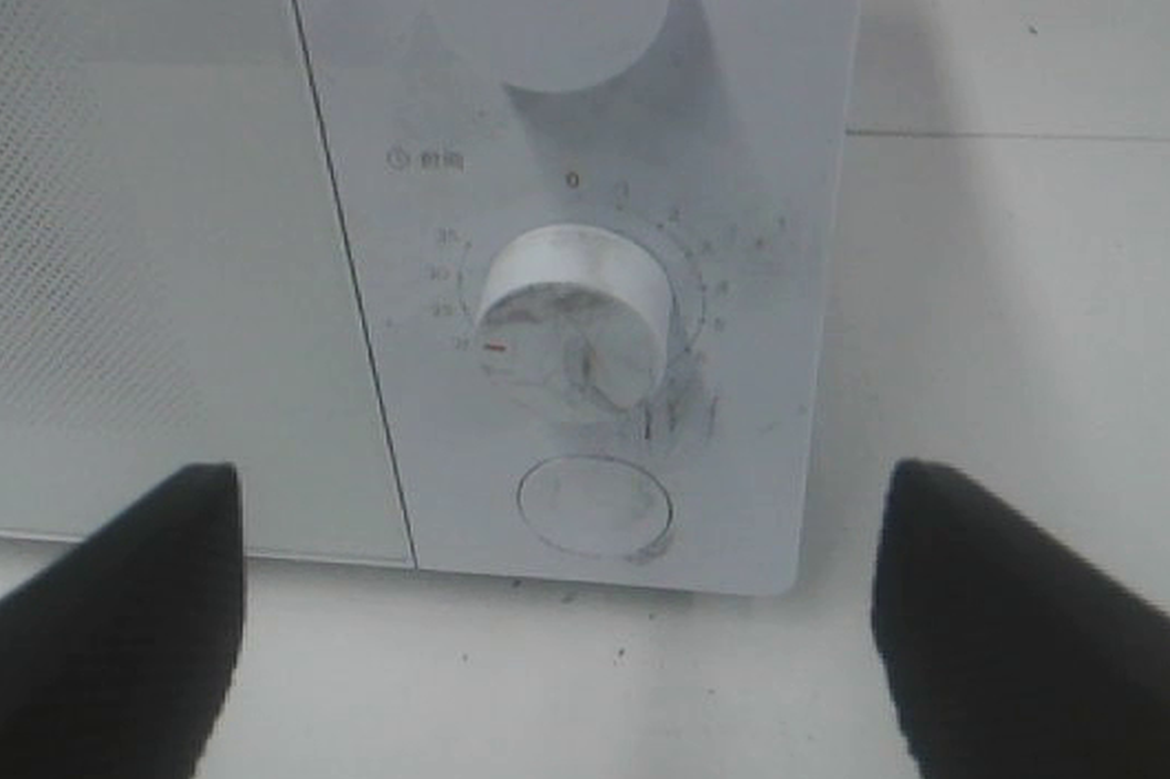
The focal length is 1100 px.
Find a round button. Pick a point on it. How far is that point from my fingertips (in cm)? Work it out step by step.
Where the fingertips would meet: at (563, 541), depth ~ 12.0 cm
Round button: at (592, 506), depth ~ 25.5 cm
Ahead = object depth - fingertip depth = 25.5 - 12.0 = 13.5 cm
Right of the fingertips ~ 0.7 cm
Down from the fingertips ~ 2.7 cm
Total distance = sqrt(ahead**2 + right**2 + down**2) = sqrt(13.5**2 + 0.7**2 + 2.7**2) = 13.8 cm
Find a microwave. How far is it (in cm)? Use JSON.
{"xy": [352, 133], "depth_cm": 20.3}
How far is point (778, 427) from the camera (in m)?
0.232
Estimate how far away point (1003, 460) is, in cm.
32.2
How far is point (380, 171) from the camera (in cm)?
20.6
